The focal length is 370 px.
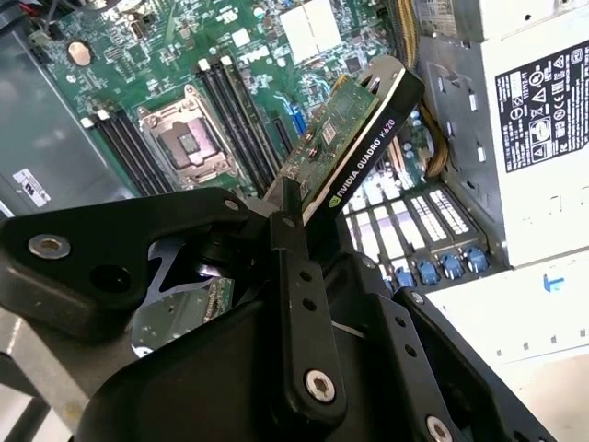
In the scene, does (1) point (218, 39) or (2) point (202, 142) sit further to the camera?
(2) point (202, 142)

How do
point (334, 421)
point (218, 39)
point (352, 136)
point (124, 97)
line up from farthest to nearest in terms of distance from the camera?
point (124, 97)
point (218, 39)
point (352, 136)
point (334, 421)

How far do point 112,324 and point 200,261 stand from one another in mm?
43

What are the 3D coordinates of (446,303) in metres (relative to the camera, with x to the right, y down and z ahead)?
(0.123, 0.066, 0.290)

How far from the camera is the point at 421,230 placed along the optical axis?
0.346m

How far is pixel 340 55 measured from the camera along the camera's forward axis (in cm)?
33.6

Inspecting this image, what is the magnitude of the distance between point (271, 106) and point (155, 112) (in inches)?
4.62

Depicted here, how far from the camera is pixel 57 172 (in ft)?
1.056

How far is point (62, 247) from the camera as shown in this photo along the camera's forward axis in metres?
0.070

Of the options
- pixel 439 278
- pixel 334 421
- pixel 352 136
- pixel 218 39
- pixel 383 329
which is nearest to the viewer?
pixel 334 421

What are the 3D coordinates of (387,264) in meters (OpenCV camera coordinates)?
(0.085, 0.040, 0.327)

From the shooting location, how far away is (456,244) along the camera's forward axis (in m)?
0.311

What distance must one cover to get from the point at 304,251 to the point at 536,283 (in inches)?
10.02

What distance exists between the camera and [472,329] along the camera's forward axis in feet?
1.776

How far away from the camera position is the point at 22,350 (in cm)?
6.3

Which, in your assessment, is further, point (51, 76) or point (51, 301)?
point (51, 76)

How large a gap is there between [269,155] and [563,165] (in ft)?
0.824

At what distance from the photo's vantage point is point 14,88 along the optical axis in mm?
306

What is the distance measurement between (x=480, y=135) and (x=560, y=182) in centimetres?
6.0

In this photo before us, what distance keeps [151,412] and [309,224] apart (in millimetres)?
94

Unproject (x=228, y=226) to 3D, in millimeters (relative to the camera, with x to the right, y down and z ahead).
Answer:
(-19, 2, 107)

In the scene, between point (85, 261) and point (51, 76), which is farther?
point (51, 76)

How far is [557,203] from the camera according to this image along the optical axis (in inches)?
9.74
